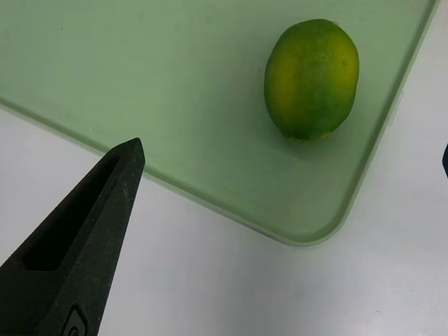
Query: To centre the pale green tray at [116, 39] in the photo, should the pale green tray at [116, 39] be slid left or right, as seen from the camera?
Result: Right
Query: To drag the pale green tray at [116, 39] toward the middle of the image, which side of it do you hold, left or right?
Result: Right
